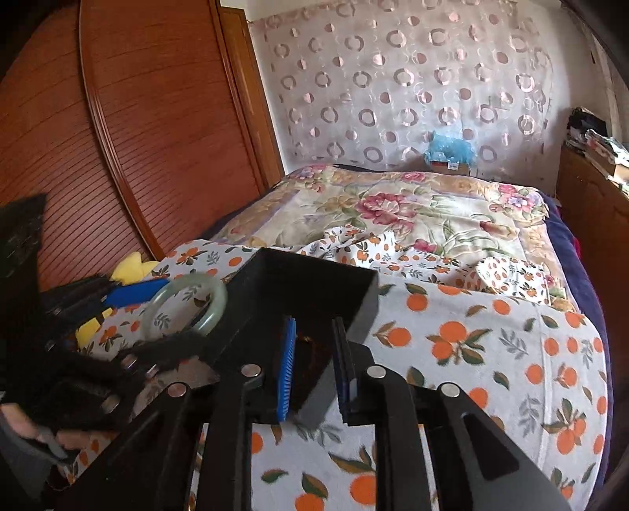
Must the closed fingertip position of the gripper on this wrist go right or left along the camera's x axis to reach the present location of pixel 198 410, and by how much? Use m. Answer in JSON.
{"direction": "left", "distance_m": 0.039}

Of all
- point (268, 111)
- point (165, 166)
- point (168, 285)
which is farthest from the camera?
point (268, 111)

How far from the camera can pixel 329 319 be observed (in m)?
0.226

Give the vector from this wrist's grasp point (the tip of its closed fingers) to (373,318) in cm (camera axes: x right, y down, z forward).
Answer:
(5.3, 1.2, 8.0)

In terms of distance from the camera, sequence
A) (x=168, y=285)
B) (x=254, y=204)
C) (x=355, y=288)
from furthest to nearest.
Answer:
(x=254, y=204) → (x=355, y=288) → (x=168, y=285)

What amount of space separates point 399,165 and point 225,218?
4.693ft

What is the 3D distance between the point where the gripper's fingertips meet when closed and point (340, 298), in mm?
93

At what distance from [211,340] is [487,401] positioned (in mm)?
249

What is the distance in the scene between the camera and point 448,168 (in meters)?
1.361

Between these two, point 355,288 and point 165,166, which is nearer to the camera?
point 355,288

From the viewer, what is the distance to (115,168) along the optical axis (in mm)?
573

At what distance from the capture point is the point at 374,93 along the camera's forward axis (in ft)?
4.708

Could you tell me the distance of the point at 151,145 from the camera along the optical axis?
67.9 centimetres

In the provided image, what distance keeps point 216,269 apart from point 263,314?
0.136m

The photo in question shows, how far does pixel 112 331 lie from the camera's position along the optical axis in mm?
275

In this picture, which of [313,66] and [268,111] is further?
[268,111]

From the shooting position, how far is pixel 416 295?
0.756 ft

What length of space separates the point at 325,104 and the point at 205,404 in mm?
2093

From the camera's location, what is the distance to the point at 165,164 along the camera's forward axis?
760 millimetres

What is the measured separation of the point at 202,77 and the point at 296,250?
91.9 centimetres

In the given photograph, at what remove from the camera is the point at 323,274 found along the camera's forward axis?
21.8cm

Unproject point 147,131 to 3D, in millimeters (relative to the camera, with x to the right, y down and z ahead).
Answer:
(-623, -503, 642)

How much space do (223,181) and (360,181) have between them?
0.682 m

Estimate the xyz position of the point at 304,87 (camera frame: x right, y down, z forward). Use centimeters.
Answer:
(-7.8, -147.6, 161.4)

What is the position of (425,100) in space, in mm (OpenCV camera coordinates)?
(812, -1195, 1313)

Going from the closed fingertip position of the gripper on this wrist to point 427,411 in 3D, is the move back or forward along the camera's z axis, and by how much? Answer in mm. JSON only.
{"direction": "back", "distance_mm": 65}

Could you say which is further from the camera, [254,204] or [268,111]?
[268,111]
